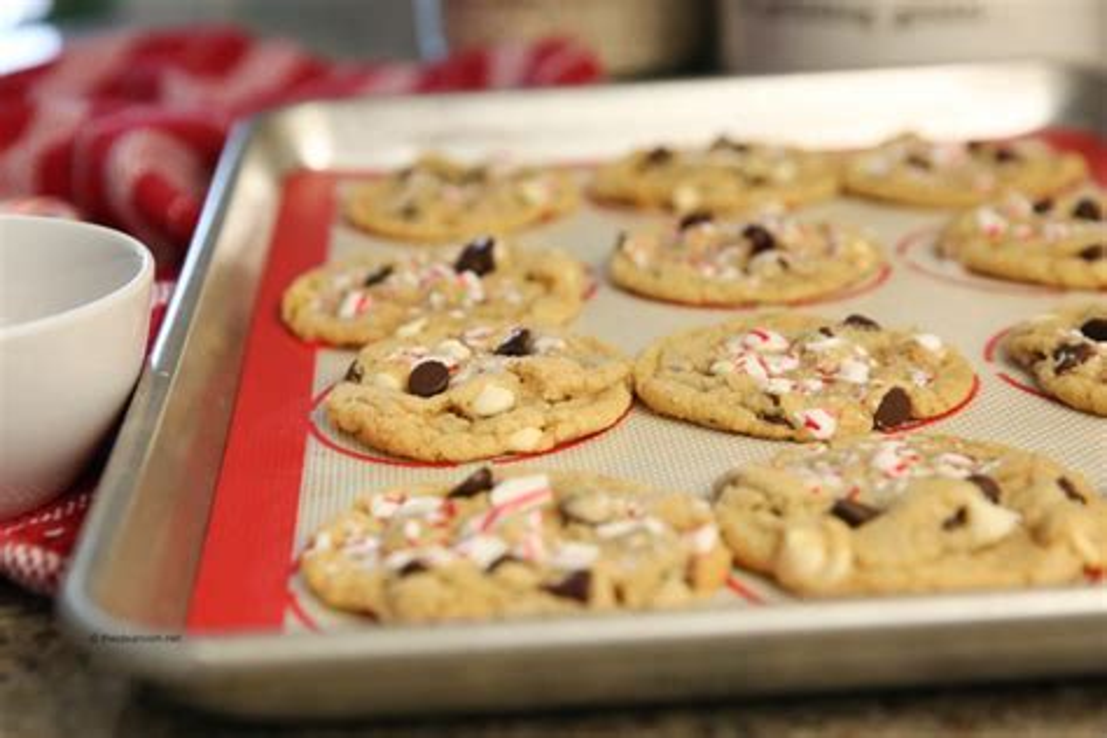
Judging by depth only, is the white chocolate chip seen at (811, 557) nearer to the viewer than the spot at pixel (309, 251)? Yes.
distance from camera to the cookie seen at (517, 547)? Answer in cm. 44.1 centimetres.
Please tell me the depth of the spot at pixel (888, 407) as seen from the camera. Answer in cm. I'd estimate 50.9 centimetres.
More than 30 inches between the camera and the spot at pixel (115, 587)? No.
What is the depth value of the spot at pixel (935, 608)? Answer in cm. Close to 39.2 centimetres.
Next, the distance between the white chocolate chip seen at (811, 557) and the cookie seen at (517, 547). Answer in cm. Around 5.6 centimetres, point to point.
